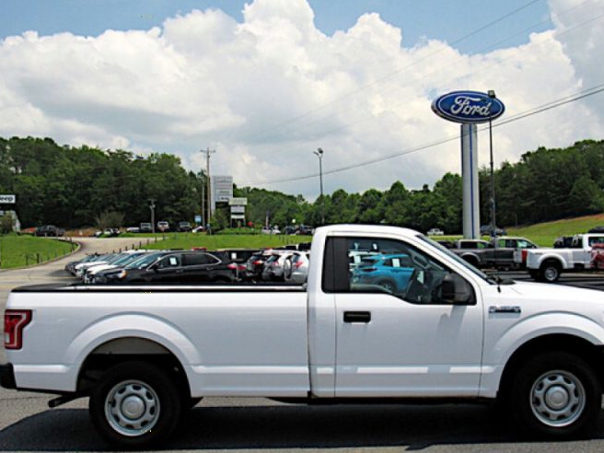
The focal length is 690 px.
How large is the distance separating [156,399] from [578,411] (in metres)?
3.65

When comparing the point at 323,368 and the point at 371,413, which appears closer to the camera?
the point at 323,368

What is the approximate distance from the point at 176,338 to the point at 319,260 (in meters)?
1.41

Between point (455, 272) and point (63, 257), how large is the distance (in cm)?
6974

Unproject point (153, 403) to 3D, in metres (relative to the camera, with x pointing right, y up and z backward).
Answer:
(-1.29, -1.54, -5.95)

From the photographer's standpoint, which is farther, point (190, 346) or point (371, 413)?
point (371, 413)

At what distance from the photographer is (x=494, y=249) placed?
34.5 m

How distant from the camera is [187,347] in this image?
5927 mm

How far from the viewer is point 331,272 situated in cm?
602

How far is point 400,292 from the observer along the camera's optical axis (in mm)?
6127

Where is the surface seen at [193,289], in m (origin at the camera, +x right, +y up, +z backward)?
(-0.97, -0.57, -6.17)

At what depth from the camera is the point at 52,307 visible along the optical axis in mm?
6016

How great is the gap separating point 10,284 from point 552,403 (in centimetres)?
3480

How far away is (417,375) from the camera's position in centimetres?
581

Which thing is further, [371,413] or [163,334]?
[371,413]

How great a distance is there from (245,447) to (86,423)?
1.94m

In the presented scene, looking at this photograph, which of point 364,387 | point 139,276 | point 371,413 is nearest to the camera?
point 364,387

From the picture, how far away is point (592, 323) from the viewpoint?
5.85 meters

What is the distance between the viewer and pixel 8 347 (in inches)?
237

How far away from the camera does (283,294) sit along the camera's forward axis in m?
5.98

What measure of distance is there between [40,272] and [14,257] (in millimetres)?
21417

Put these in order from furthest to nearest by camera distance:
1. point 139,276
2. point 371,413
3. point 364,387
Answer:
1. point 139,276
2. point 371,413
3. point 364,387

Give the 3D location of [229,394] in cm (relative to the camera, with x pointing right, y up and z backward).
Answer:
(-62, -145, -591)
